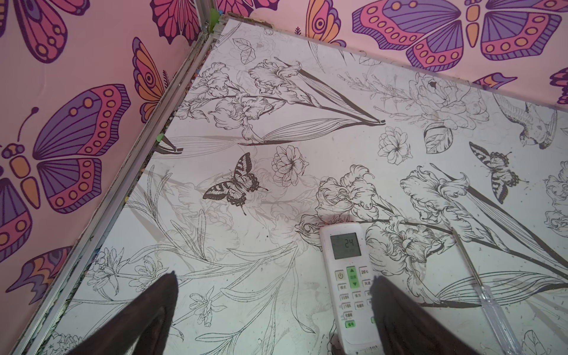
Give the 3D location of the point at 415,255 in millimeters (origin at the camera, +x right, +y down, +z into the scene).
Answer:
(193, 104, 269)

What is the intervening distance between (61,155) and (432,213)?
50.3 cm

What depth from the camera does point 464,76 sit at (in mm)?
396

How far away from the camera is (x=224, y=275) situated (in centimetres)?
25.3

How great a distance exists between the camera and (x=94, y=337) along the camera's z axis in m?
0.062

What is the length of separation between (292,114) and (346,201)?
15.9 centimetres

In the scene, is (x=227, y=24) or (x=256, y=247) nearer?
(x=256, y=247)

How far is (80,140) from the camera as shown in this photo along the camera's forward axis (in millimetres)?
266

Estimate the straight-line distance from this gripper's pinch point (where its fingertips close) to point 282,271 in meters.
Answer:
0.177

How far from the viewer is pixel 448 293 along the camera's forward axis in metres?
0.255

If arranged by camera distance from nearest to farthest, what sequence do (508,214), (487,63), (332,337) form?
(332,337)
(508,214)
(487,63)

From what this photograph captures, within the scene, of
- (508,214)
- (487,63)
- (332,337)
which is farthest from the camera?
(487,63)

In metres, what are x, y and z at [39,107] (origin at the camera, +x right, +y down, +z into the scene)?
(-0.254, -0.067, 0.216)

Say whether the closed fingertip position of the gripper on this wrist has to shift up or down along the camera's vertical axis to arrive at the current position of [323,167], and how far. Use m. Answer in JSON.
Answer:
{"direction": "up", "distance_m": 0.059}

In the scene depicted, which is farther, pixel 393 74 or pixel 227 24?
pixel 227 24

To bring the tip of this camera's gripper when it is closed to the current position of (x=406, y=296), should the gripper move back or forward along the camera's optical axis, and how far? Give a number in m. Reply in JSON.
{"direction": "back", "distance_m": 0.019}

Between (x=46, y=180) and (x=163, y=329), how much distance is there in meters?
0.281

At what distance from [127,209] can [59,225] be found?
90 millimetres

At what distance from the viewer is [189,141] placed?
313mm

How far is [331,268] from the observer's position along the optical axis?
0.245 m

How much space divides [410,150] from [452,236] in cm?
12.8

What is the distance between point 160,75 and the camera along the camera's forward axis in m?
0.373

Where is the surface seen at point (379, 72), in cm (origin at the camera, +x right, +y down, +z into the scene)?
(20.1, -17.8, 37.7)

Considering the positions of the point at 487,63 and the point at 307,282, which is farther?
the point at 487,63

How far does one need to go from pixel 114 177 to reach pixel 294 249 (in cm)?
31.3

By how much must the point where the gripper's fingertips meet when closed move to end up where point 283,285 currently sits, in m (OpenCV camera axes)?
(0.015, 0.082, 0.158)

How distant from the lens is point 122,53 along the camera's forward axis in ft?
0.951
